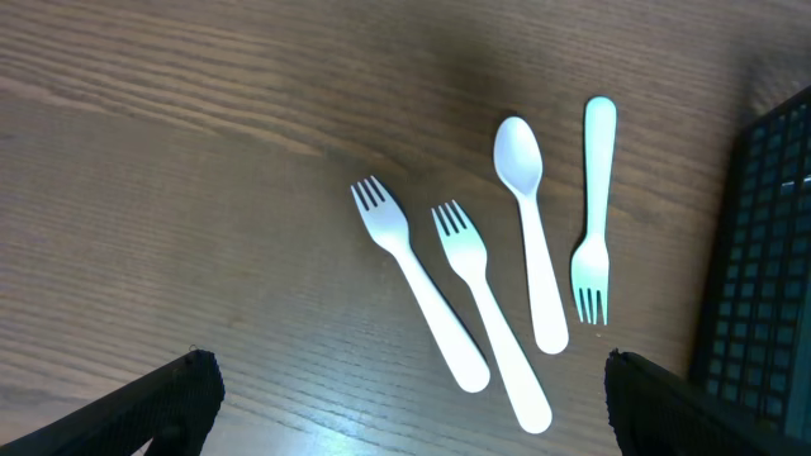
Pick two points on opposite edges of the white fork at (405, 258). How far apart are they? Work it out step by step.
Physical span ≈ 16.0 cm
Opposite edges: (362, 181), (479, 390)
Apparent span = √((479 − 362)² + (390 − 181)²) = 240 px
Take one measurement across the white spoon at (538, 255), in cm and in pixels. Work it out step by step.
Physical span ≈ 16.1 cm
Opposite edges: (508, 119), (560, 351)
Apparent span = √((560 − 508)² + (351 − 119)²) = 238 px
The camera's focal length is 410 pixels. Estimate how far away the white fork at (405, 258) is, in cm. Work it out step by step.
Depth = focal length × physical span / apparent span = 410 × 16.0 / 240 = 27.3 cm
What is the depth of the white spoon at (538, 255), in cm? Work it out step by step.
Depth = focal length × physical span / apparent span = 410 × 16.1 / 238 = 27.7 cm
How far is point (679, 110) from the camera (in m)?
0.301
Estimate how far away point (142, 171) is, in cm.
28.6
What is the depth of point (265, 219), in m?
0.282
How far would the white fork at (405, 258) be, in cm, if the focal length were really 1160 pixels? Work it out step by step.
Depth = focal length × physical span / apparent span = 1160 × 16.0 / 240 = 77.3 cm
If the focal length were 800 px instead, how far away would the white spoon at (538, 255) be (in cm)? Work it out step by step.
Depth = focal length × physical span / apparent span = 800 × 16.1 / 238 = 54.1 cm
